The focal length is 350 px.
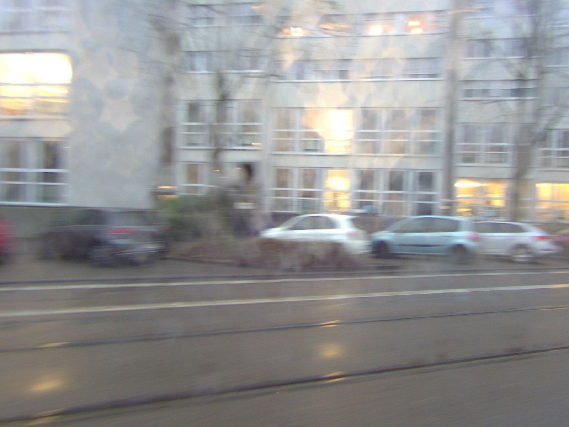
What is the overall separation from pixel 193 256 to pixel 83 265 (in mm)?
2708

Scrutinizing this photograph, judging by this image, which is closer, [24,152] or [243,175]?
[24,152]

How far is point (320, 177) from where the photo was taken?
74.2 ft

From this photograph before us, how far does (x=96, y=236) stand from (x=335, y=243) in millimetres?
6179

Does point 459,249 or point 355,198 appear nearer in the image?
point 459,249

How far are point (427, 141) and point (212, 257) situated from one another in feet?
56.4

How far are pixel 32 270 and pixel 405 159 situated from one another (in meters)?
19.7

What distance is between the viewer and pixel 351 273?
915cm

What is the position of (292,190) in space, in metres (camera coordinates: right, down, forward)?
(0.51, -1.44, 23.01)

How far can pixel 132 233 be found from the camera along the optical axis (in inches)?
349

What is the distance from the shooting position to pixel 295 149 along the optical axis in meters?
22.9

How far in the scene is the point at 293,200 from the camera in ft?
75.1

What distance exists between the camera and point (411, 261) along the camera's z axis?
1072 cm

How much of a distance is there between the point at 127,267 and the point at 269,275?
135 inches

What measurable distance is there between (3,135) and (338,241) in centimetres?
1617

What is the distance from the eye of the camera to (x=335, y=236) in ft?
35.9

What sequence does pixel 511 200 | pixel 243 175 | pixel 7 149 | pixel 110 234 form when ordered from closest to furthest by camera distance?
pixel 110 234 < pixel 511 200 < pixel 7 149 < pixel 243 175

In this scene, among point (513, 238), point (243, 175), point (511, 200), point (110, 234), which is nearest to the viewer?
point (110, 234)

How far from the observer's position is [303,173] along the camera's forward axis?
27879mm

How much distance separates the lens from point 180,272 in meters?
7.96

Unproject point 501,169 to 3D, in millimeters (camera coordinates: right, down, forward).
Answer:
(15383, -3002, 24411)

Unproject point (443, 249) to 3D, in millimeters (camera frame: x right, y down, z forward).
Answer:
(5381, 1175, 11623)
